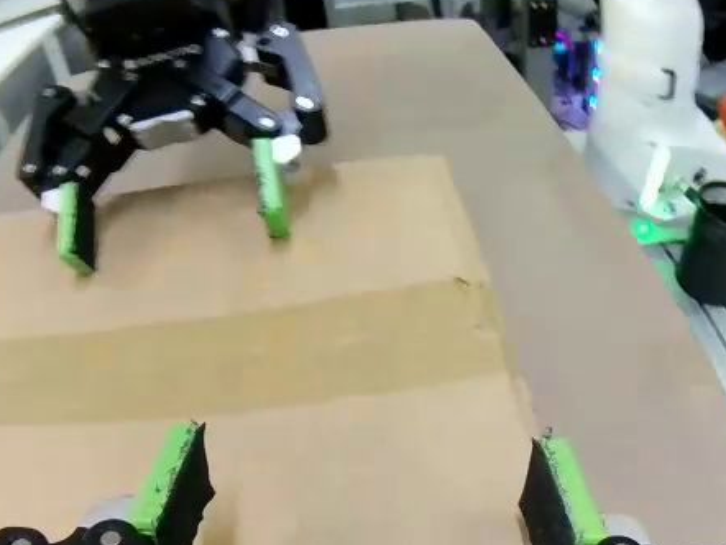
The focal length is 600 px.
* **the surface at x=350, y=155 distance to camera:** 0.508 meters
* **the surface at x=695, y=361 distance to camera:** 0.319 meters
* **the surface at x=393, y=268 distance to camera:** 0.235 meters
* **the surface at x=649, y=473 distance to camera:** 0.269 meters
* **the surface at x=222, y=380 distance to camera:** 0.202 meters
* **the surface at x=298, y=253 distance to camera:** 0.247 meters
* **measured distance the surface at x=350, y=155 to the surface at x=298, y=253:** 0.277 meters
